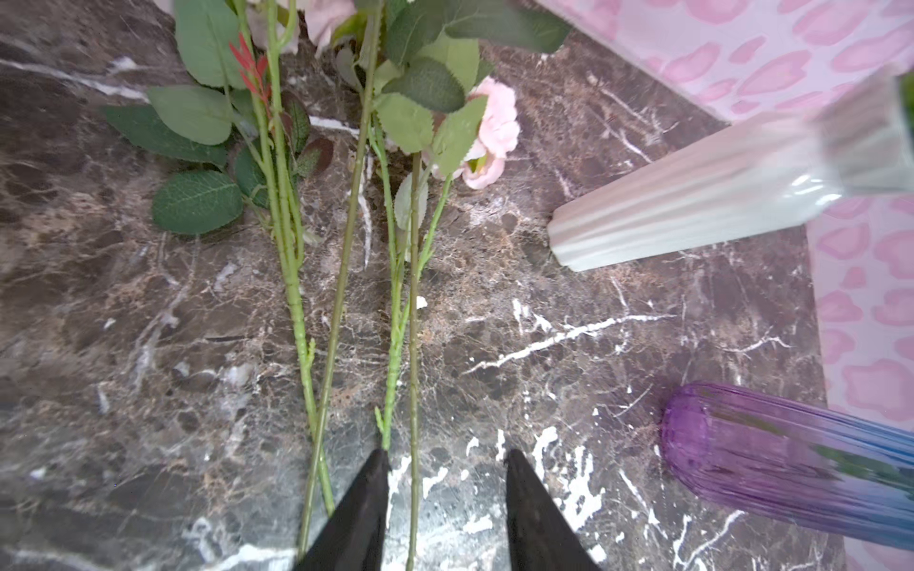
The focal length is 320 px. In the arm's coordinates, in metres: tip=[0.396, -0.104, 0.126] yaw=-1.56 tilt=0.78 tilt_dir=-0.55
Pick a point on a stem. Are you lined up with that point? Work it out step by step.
Stem: at (372, 34)
Spot straight below the gripper: (358, 402)
Offset right in the image ≈ -0.012 m, ignoring height (the point only appears right of the landing spot because of the viewpoint)
Offset up in the image ≈ 0.197 m
Image right, in the arm's axes = (cos(yaw), sin(yaw)) = (cos(-1.56), sin(-1.56)) = (0.011, -1.000)
Image up, in the arm's axes = (-sin(yaw), cos(yaw)) = (1.000, 0.011)
Move = offset right × image right + offset up × image up = -0.012 × (0.011, -1.000) + 0.197 × (1.000, 0.011) = (0.197, 0.014) m
Goal = tip + move = (0.396, -0.104) + (0.197, 0.014) = (0.593, -0.090) m
Length of the move = √(0.197² + 0.014²) = 0.197 m
Lined up (within 0.02 m)? 0.197 ≥ 0.02, so no
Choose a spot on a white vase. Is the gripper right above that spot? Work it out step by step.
White vase: at (747, 183)
Spot straight below the gripper: (358, 402)
Offset right in the image ≈ 0.156 m
Offset up in the image ≈ 0.108 m
Image right, in the arm's axes = (cos(yaw), sin(yaw)) = (cos(-1.56), sin(-1.56)) = (0.011, -1.000)
Image up, in the arm's axes = (-sin(yaw), cos(yaw)) = (1.000, 0.011)
Move = offset right × image right + offset up × image up = 0.156 × (0.011, -1.000) + 0.108 × (1.000, 0.011) = (0.110, -0.155) m
Goal = tip + move = (0.396, -0.104) + (0.110, -0.155) = (0.506, -0.259) m
Length of the move = √(0.110² + (-0.155)²) = 0.190 m
Lined up (within 0.02 m)? 0.190 ≥ 0.02, so no
